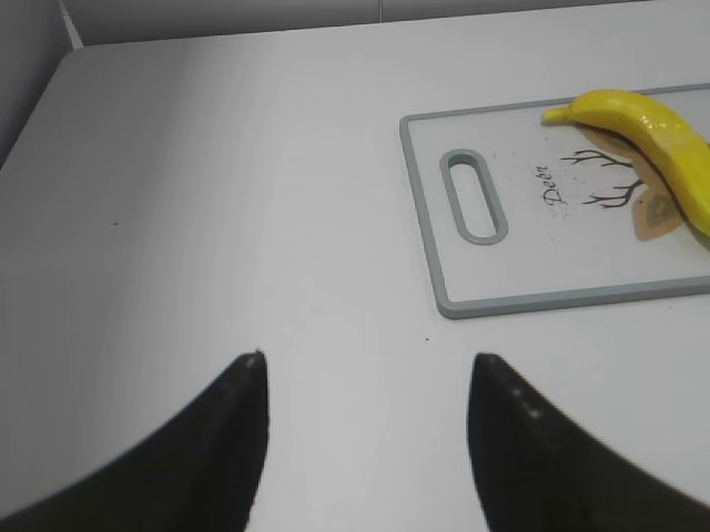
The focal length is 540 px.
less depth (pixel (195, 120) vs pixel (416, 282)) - Pixel (416, 282).
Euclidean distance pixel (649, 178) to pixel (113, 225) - 18 inches.
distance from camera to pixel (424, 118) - 20 inches.
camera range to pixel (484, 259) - 16 inches.
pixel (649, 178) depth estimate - 18 inches.
